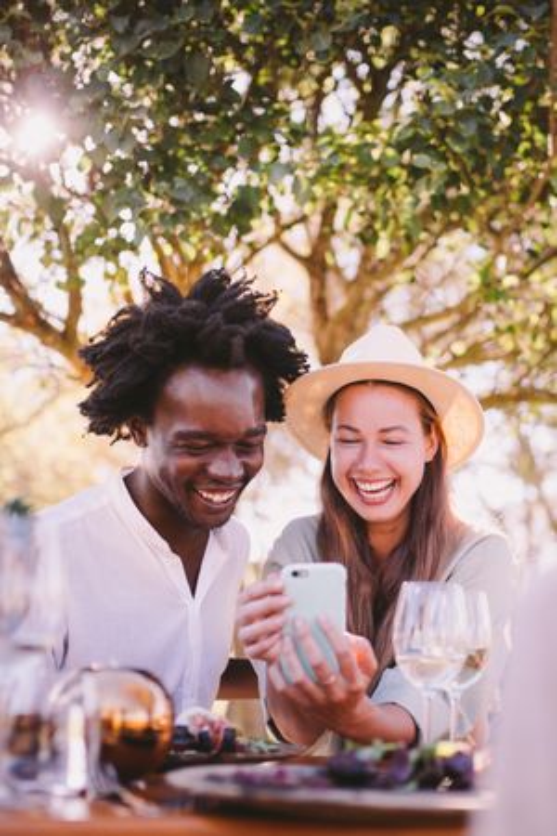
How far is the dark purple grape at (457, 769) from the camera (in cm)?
193.2
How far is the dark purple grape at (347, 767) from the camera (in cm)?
180.3
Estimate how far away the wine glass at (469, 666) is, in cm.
243.6
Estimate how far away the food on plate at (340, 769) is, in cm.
184.1
